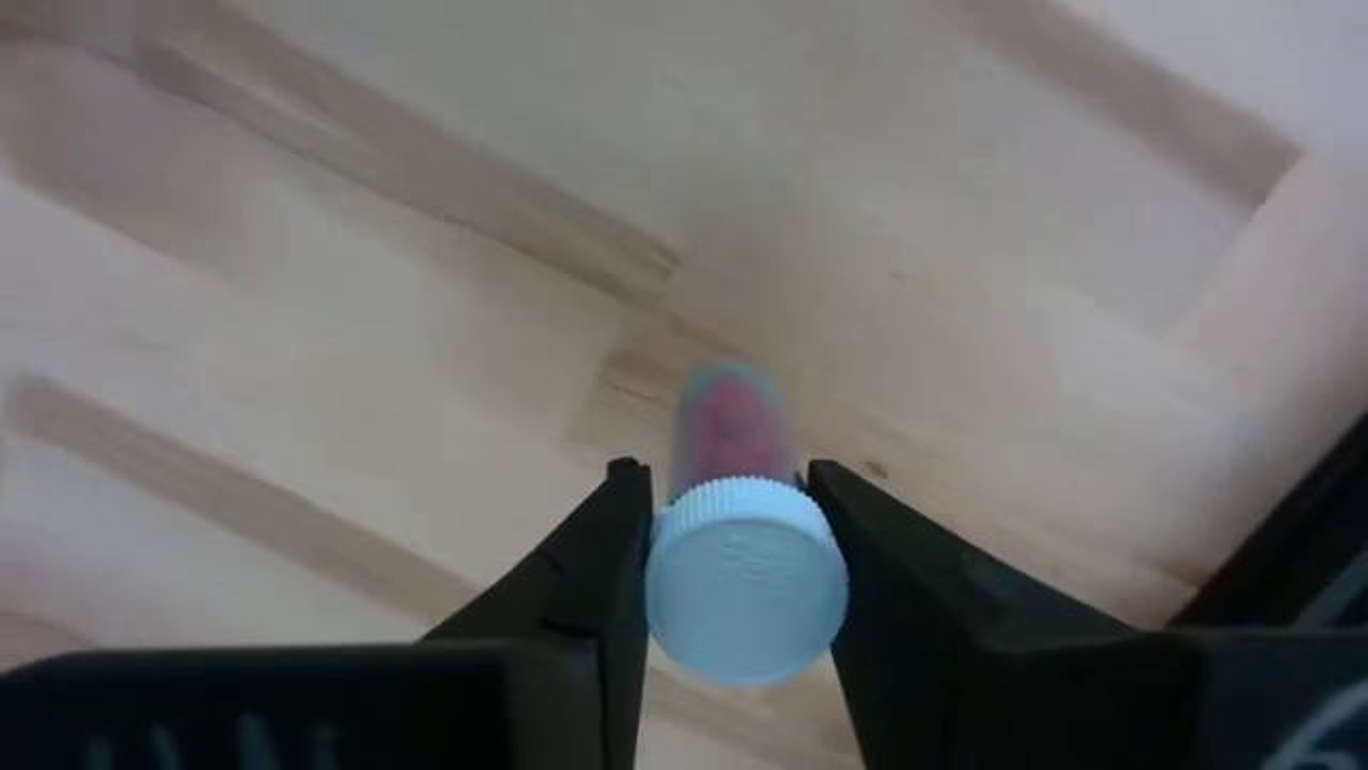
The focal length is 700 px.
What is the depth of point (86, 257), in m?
0.165
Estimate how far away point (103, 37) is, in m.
0.150
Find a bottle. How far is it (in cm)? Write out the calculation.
Location: (749, 589)
Opposite edges: (655, 525), (828, 525)
Apparent span = 828 - 655 = 173 px
Actual span ~ 2.2 cm
Distance from the camera = focal length * actual span / apparent span = 700 * 2.2 / 173 = 8.9 cm
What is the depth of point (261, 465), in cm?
17.7
